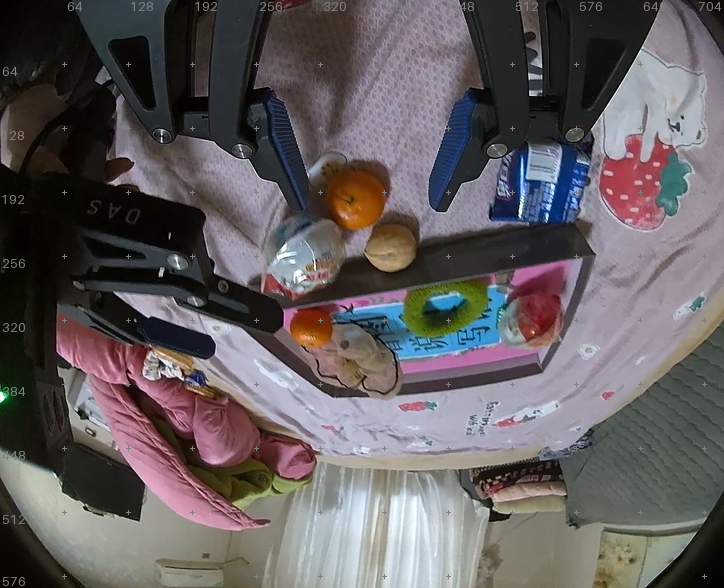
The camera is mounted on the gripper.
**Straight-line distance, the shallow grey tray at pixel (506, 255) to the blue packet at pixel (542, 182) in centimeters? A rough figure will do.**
Roughly 6 cm.

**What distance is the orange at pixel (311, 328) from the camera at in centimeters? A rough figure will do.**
24 cm, roughly.

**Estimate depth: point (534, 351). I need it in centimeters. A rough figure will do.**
Roughly 31 cm.

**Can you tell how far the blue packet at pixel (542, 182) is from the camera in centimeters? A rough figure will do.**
Somewhere near 13 cm.

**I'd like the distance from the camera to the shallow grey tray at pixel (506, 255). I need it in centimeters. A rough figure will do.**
I'd say 17 cm.

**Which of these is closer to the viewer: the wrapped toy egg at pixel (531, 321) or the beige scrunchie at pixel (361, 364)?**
The wrapped toy egg sits closer.

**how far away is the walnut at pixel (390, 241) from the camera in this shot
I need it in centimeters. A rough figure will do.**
18 cm.

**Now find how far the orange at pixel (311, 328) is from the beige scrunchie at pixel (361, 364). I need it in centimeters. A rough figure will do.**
Approximately 6 cm.

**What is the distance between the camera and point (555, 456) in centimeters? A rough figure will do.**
I'd say 100 cm.

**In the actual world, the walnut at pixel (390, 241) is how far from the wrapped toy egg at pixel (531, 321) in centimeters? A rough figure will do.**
They're about 13 cm apart.

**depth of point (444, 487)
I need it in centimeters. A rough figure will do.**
Estimated at 198 cm.

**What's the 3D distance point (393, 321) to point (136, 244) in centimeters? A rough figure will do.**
It comes to 23 cm.

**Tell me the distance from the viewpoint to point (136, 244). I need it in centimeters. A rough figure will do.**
Roughly 7 cm.

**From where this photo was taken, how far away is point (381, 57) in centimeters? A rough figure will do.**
It's about 11 cm away.

